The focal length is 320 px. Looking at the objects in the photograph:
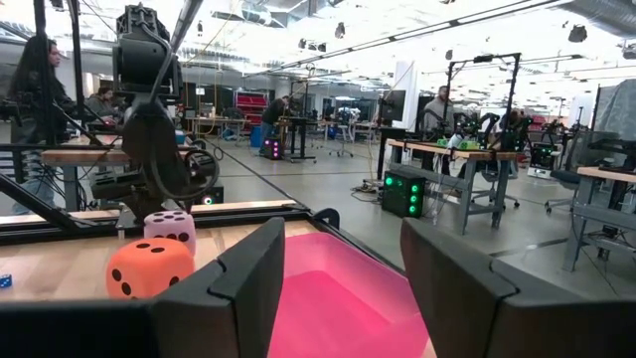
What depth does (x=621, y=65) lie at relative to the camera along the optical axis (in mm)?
5183

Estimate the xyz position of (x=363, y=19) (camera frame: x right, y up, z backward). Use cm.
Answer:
(80.3, 271.0, -554.9)

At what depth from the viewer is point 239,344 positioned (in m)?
0.063

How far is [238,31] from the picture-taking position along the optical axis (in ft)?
18.298

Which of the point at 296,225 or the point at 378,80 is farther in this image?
the point at 378,80

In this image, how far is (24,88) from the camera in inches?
66.23

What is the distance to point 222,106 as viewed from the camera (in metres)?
5.790

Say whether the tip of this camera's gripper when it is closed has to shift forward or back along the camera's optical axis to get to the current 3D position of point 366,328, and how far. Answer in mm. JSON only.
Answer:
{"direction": "forward", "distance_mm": 310}

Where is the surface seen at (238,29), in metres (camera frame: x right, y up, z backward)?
(-1.360, 2.547, -5.566)

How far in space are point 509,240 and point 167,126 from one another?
11.523 feet

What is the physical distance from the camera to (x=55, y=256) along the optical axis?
1.831 ft

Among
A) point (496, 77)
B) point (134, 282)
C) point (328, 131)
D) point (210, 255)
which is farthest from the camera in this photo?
point (328, 131)

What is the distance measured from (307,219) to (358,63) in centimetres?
559.6

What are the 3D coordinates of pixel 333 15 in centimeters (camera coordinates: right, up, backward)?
(28.5, 274.5, -548.4)

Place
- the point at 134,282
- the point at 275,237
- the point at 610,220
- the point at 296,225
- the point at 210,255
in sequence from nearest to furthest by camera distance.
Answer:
the point at 275,237, the point at 134,282, the point at 210,255, the point at 296,225, the point at 610,220

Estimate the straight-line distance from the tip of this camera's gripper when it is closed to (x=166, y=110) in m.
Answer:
0.383

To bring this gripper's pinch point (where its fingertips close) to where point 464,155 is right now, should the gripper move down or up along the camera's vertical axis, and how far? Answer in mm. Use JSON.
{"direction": "up", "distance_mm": 221}

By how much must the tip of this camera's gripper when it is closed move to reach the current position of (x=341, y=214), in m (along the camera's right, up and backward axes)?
(0.264, -0.399, -3.499)

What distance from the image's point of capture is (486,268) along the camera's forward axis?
7.1 cm

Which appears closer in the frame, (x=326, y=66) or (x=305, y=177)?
(x=305, y=177)

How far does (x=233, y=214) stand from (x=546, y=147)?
6228 mm

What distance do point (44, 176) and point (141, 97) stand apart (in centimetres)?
180.0

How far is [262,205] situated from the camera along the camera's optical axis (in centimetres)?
89.6

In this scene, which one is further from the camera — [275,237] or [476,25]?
[476,25]

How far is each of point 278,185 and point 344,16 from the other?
3.230 meters

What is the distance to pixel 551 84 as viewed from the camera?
5334 millimetres

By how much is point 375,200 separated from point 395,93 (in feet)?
4.472
